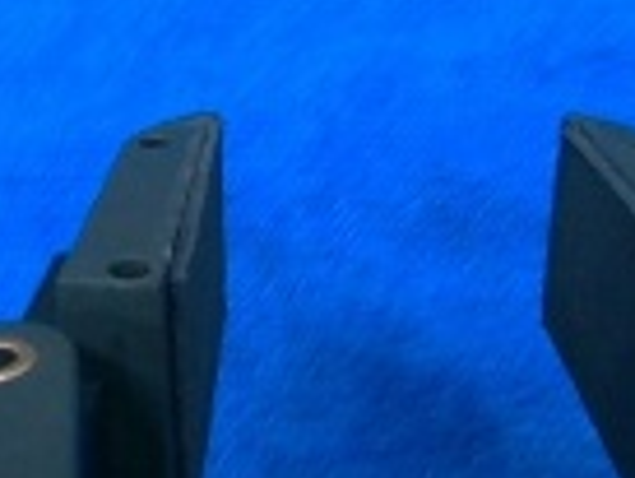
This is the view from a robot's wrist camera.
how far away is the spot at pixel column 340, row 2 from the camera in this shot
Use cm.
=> About 16.9 cm
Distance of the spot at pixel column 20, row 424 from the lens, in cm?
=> About 6.4 cm
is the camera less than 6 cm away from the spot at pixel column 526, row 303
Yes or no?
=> No
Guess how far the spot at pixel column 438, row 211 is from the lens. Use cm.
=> About 15.2 cm
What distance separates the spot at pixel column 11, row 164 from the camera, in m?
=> About 0.154 m
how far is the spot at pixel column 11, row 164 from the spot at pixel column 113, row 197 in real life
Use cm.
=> About 7.3 cm
